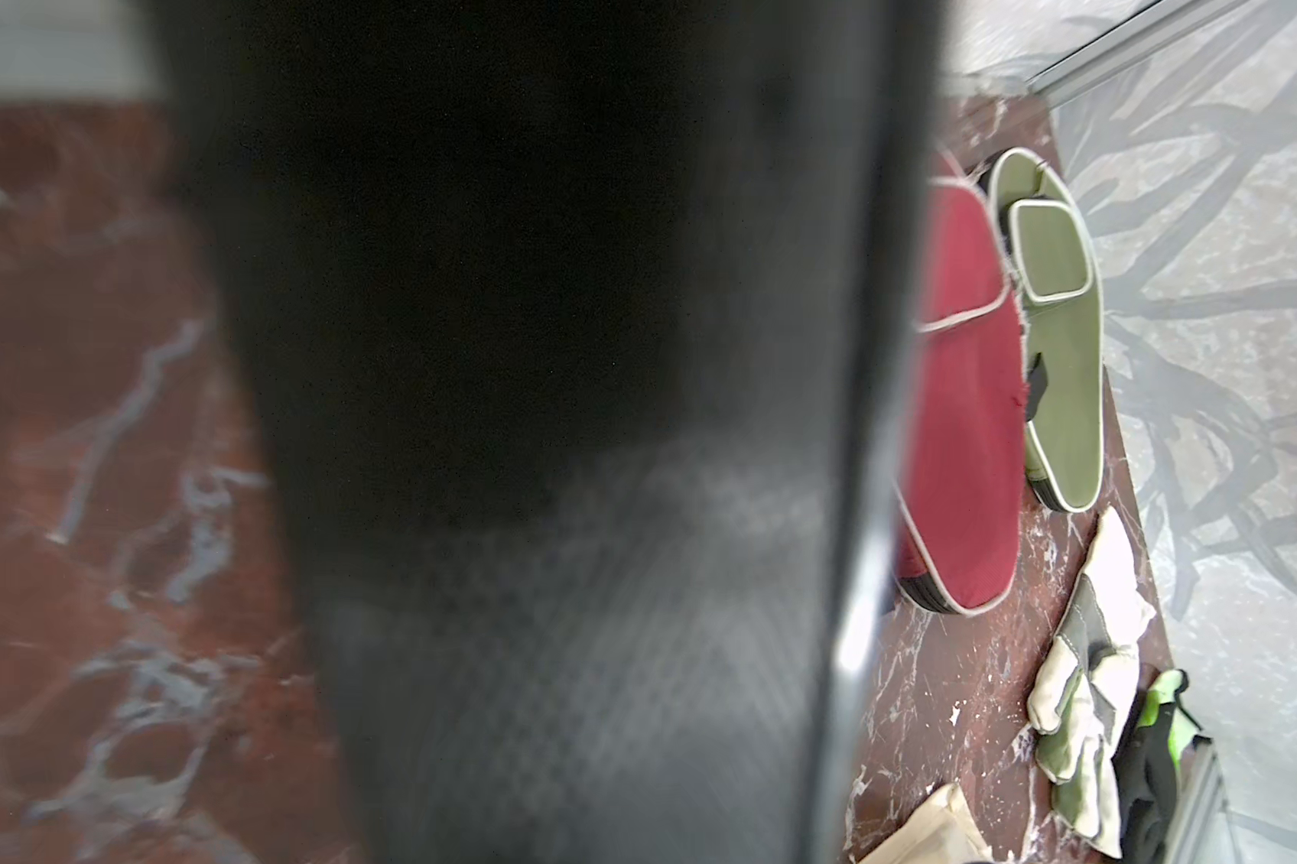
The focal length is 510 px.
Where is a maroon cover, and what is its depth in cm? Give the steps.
Pixel: (965, 441)
Opposite edges: (951, 612), (986, 208)
Size in pixels = √((986 - 951)² + (612 - 208)²) = 406 px
Actual size ≈ 24.1 cm
Distance = focal length × actual size / size in pixels = 510 × 24.1 / 406 = 30.3 cm
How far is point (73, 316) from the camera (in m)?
0.144
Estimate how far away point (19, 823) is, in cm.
13.2
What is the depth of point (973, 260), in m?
0.318
